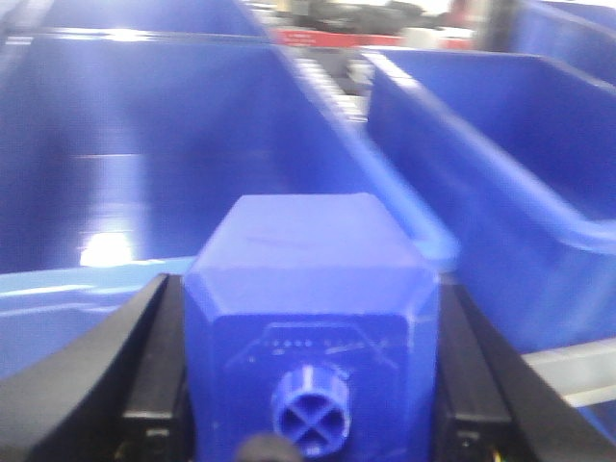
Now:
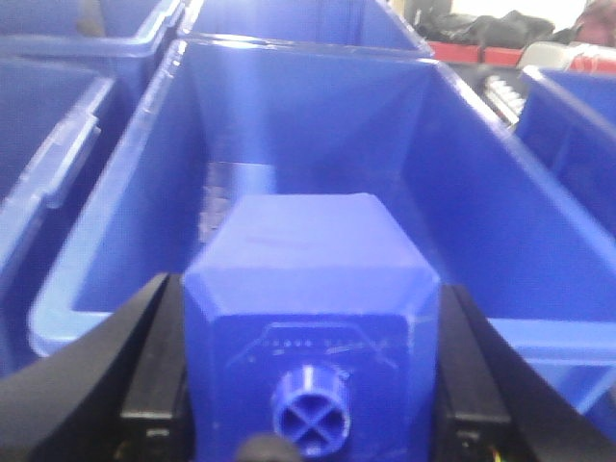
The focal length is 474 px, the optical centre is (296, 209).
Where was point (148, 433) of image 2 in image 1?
on the gripper
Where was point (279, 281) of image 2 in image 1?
moved
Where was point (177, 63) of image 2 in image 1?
[20, 58]
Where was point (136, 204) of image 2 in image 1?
out of view
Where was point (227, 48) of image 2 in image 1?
[72, 41]
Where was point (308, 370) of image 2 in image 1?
moved
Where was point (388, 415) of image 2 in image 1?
moved
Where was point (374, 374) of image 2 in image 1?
moved
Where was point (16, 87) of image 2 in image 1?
out of view
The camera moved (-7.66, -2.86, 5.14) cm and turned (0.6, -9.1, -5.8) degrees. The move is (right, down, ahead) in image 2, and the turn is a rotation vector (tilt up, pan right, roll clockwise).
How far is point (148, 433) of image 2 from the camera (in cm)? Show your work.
Match in image 1: it moves with the camera, so can't triangulate
Depth ≈ 7.7 cm
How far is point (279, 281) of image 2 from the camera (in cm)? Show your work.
Match in image 1: it moved, so can't triangulate
Depth ≈ 8.1 cm
